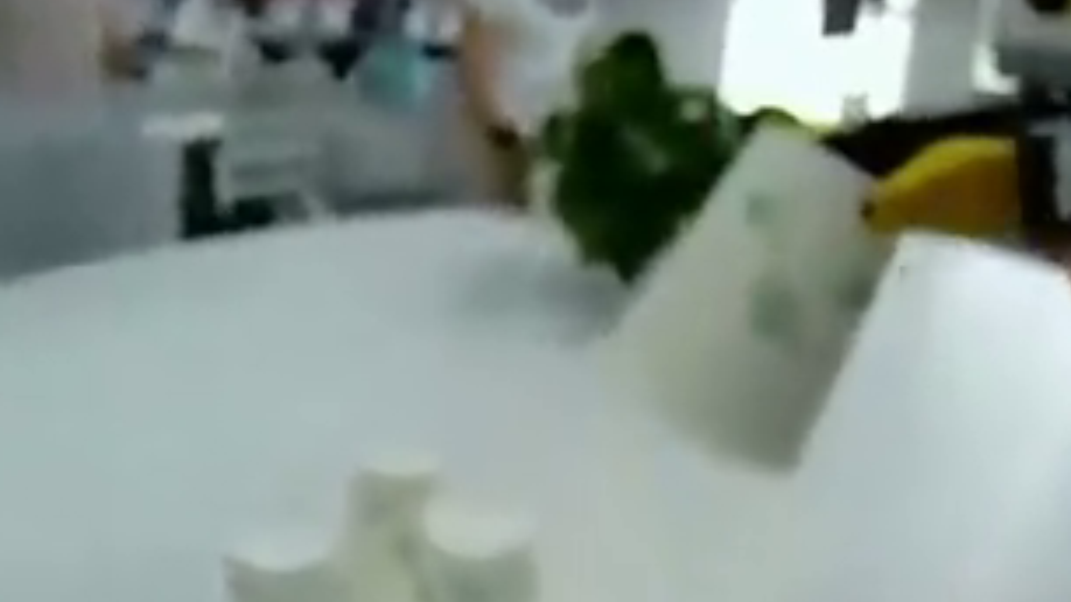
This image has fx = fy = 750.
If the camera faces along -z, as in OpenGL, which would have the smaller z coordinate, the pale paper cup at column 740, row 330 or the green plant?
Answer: The green plant
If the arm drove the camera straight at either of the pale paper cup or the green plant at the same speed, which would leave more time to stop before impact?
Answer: The green plant
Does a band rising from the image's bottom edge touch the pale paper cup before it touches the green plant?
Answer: Yes
